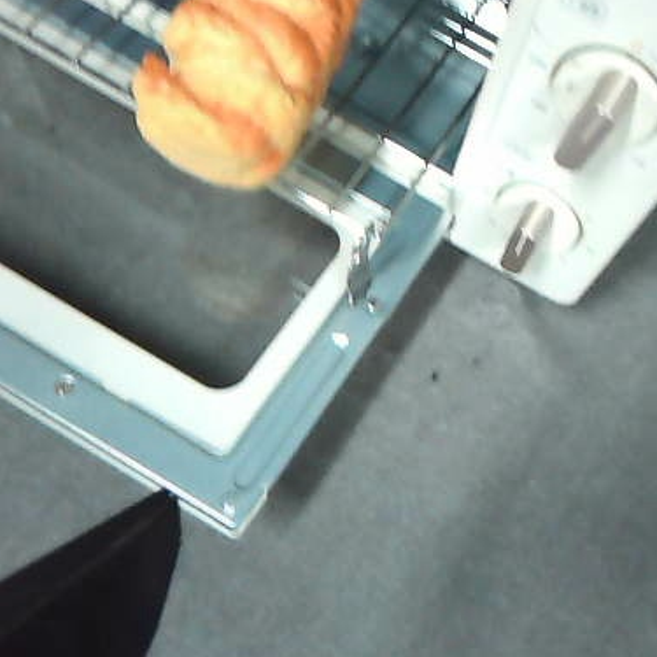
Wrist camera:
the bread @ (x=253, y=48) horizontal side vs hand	left
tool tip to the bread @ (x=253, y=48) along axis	18.3 cm
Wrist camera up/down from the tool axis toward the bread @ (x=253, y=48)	up
